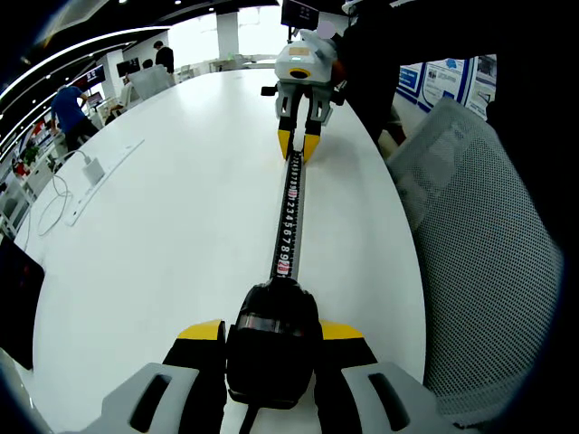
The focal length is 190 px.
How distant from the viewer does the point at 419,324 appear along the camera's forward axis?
148 mm

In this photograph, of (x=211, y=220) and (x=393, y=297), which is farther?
(x=211, y=220)

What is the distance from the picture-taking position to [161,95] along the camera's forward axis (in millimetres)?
796

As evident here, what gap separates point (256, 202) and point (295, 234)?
0.231 feet

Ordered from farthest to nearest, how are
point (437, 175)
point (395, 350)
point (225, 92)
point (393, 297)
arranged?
1. point (225, 92)
2. point (437, 175)
3. point (393, 297)
4. point (395, 350)

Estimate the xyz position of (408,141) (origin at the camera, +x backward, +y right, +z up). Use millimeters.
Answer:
(-272, 243, 162)

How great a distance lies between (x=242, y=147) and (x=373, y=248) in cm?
27.3

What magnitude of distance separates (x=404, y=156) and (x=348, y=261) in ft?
0.836

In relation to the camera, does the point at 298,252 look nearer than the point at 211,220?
Yes

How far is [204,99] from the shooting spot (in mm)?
572

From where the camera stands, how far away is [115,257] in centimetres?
18.4

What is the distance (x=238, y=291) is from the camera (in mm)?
173

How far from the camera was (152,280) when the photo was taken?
17.2cm

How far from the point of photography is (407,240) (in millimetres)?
213

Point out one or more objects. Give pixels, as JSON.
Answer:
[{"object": "black tape measure case", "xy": [272, 347]}]

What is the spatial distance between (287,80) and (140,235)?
0.979 ft

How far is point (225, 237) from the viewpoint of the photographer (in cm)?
20.9

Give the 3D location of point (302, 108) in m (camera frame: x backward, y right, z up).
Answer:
(-0.483, 0.071, 0.352)
